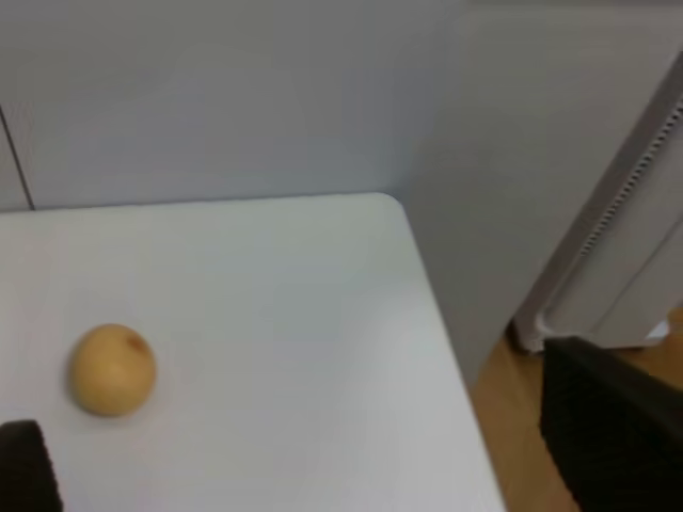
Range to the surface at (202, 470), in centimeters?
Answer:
45
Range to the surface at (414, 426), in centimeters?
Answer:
49
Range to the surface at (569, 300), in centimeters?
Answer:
119
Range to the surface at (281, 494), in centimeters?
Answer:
44
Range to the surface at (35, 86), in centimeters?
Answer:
48
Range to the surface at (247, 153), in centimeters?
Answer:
57
